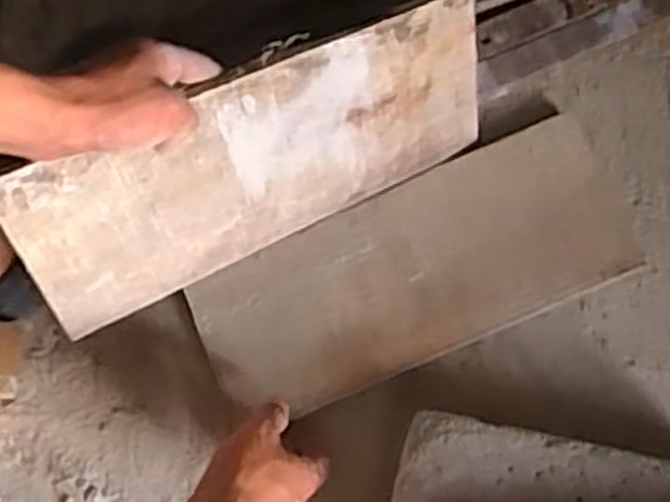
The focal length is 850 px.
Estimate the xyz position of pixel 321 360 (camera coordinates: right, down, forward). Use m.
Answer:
(-0.011, 0.087, 0.677)

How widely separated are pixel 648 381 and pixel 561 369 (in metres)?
0.07

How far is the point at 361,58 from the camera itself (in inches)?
23.72

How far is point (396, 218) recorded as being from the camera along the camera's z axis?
27.48 inches

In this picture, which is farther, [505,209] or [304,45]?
[505,209]

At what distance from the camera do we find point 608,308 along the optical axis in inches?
26.88

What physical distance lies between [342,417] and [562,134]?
0.975 feet

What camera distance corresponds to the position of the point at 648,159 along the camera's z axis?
71.0cm

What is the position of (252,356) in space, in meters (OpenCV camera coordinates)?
(-0.065, 0.084, 0.682)

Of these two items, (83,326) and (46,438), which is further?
(46,438)

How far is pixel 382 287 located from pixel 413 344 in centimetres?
5.3

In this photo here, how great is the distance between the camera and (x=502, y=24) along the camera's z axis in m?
0.72

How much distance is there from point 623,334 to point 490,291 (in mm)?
116

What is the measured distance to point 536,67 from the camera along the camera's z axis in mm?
709

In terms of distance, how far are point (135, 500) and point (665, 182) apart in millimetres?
505

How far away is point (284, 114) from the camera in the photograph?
0.59 metres

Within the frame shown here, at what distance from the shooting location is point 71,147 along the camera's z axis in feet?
1.61

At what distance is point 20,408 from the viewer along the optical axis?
0.70 m

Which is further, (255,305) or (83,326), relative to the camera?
(255,305)

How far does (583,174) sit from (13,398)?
497 mm

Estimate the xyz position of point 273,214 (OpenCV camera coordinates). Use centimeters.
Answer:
(-4.5, -2.7, 64.3)
